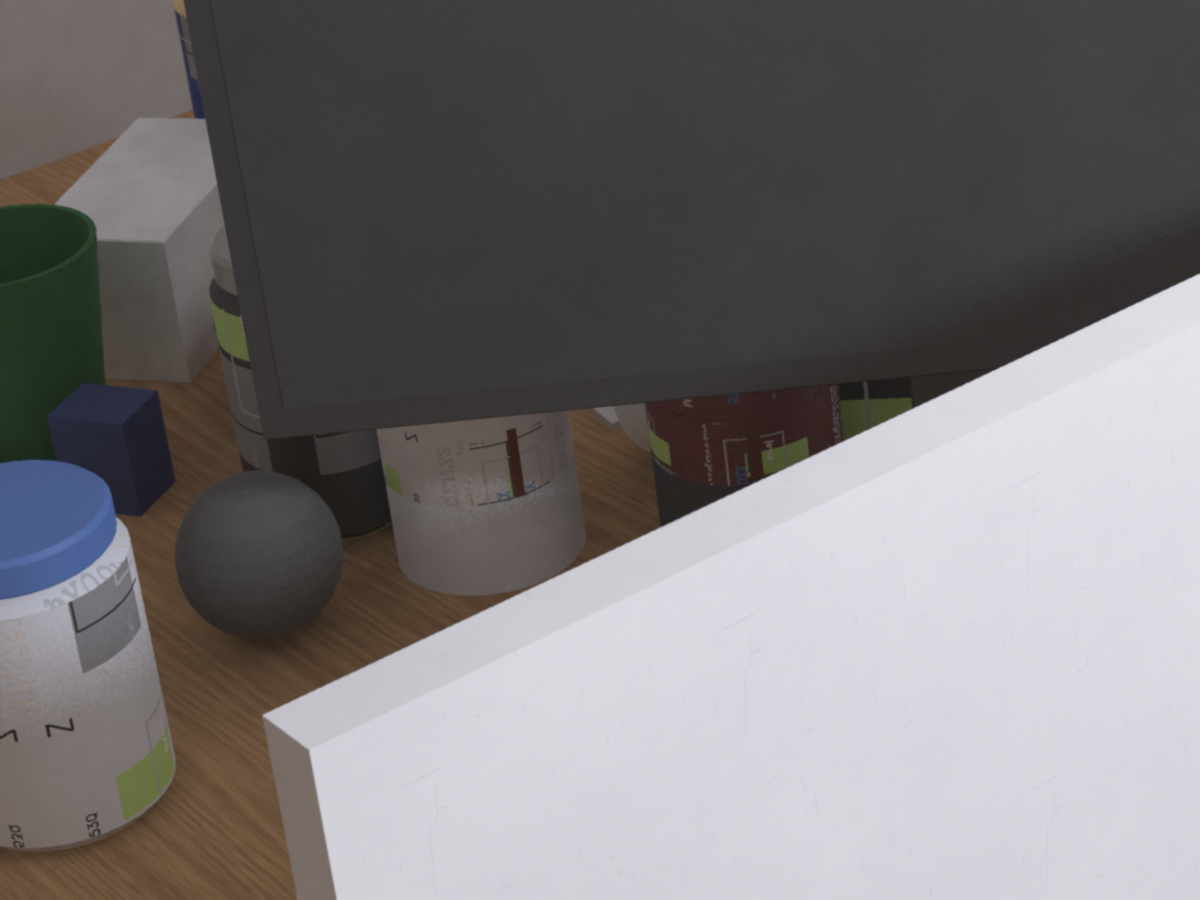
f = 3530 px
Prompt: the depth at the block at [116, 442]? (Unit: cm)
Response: 146 cm

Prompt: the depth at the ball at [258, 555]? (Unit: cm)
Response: 134 cm

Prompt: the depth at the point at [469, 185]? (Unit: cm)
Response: 119 cm

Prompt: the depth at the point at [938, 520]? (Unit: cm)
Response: 87 cm

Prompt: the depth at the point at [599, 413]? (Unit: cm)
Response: 150 cm

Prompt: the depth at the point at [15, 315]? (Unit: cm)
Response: 147 cm

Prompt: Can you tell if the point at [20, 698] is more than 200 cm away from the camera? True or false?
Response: false

